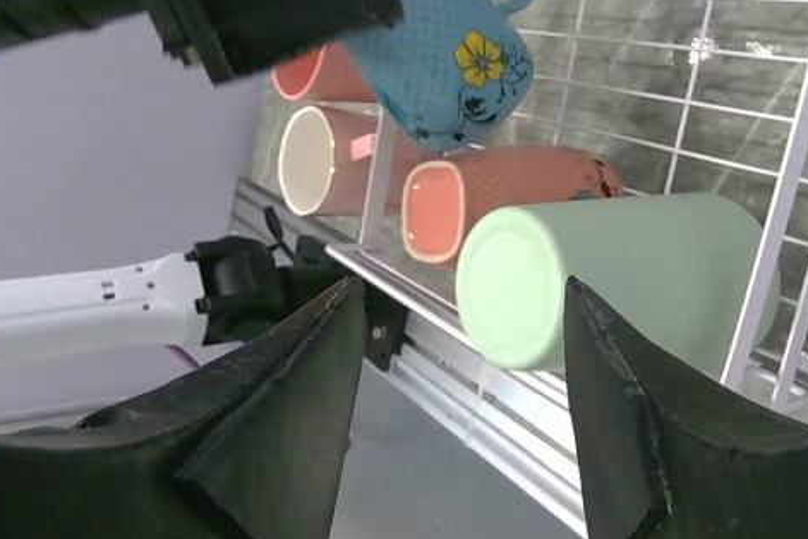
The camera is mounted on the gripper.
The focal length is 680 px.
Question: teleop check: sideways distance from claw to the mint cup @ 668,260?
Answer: right: 7.3 centimetres

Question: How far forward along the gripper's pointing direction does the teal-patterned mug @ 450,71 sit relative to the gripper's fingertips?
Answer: 17.7 centimetres

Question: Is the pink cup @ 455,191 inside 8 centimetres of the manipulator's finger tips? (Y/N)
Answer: N

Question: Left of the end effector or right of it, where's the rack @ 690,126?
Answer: right

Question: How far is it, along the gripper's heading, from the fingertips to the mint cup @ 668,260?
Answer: 6.7 centimetres

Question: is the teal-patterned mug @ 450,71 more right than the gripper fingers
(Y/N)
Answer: N

